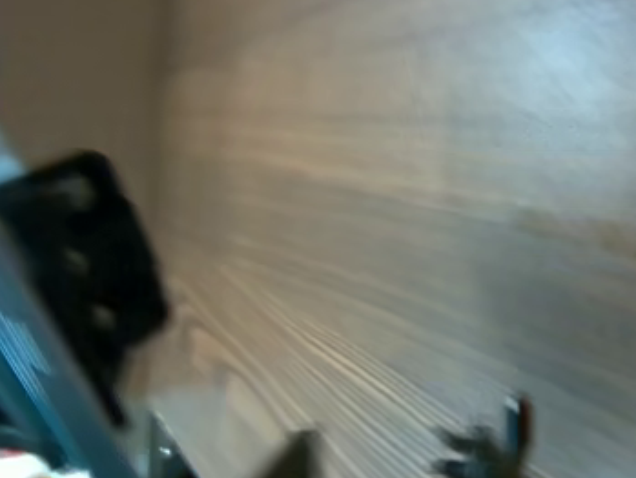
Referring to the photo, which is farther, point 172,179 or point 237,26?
point 172,179

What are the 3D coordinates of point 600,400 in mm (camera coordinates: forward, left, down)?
(267, -135, 77)

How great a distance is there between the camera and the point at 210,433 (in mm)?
730

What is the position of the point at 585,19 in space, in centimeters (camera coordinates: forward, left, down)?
(27.4, -13.1, -10.7)

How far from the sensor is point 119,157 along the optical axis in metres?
0.894

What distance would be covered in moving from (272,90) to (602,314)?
0.394 metres

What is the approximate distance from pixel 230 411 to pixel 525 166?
0.478 meters

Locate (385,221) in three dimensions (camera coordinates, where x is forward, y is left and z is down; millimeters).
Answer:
(417, -49, -12)

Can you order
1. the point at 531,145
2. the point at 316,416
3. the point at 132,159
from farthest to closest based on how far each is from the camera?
the point at 132,159, the point at 316,416, the point at 531,145

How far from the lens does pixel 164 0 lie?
868mm

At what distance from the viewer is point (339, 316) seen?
47.2 centimetres

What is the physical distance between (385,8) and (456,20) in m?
0.079

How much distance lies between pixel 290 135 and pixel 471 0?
23.5 cm

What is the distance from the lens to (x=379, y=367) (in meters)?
0.425

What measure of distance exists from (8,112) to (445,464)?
736mm

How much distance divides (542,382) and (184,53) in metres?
0.652

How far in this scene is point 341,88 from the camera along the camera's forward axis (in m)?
0.467

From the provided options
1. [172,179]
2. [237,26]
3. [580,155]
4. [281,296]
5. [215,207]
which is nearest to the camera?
[580,155]

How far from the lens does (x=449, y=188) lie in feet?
1.179

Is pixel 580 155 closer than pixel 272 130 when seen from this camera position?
Yes

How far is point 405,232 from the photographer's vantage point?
39.8cm

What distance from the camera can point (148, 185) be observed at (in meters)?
0.915

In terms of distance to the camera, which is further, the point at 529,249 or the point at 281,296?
the point at 281,296
